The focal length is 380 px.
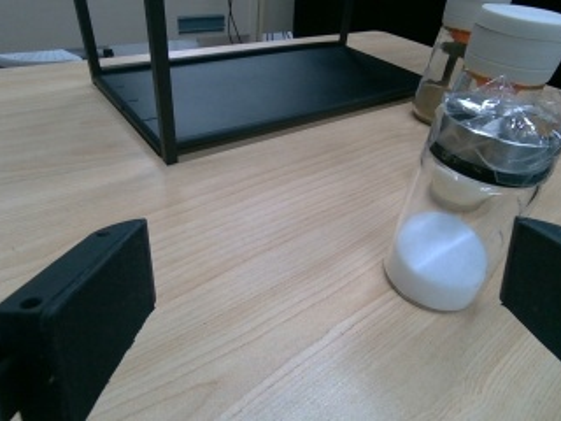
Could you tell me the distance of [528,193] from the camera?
167 mm

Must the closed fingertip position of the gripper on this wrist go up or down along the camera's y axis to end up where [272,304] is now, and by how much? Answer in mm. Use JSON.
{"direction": "down", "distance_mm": 43}

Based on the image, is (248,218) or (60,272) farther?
(248,218)

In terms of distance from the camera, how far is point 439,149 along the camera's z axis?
173 mm

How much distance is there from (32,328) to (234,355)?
0.130m

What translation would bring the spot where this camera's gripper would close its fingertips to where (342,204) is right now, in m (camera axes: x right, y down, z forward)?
(0.035, -0.011, 0.173)

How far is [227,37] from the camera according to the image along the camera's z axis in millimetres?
1895

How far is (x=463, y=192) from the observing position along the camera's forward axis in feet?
0.562

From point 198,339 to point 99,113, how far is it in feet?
0.912

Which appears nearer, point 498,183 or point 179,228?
point 498,183

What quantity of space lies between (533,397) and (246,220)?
183 millimetres

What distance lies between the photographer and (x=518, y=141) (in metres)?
0.152

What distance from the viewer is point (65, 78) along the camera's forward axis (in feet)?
1.410

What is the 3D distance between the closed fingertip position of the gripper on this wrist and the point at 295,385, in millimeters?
90

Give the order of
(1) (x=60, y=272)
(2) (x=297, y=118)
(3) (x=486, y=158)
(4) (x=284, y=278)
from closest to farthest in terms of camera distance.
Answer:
(1) (x=60, y=272)
(3) (x=486, y=158)
(4) (x=284, y=278)
(2) (x=297, y=118)

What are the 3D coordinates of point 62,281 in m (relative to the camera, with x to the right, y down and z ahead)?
(-0.037, 0.012, 0.064)

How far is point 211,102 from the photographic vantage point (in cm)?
39.3

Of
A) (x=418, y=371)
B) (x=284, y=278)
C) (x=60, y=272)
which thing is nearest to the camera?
(x=60, y=272)

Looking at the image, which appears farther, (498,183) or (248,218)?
(248,218)

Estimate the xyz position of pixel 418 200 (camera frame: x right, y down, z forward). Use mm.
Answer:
(71, -5, 195)

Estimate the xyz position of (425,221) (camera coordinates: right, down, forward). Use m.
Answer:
(0.074, 0.006, 0.192)

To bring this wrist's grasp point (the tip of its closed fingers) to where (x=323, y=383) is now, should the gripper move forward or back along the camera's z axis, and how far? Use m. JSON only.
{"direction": "forward", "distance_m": 0.057}

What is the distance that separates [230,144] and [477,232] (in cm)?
22.5

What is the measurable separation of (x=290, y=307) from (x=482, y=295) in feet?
0.387

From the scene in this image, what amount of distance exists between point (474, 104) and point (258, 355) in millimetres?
153

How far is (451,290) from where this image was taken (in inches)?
7.93

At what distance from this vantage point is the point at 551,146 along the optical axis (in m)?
0.153
